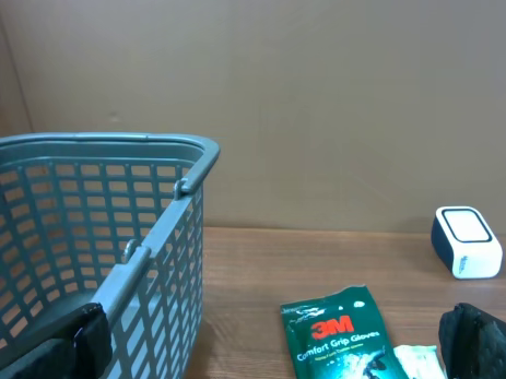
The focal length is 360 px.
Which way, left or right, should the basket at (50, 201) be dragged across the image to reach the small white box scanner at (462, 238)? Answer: right
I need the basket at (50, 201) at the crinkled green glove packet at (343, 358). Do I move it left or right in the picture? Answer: right
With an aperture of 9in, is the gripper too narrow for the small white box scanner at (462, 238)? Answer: nope
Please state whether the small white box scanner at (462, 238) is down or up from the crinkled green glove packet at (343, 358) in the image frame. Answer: up
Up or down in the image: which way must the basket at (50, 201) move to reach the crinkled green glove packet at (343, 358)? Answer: down
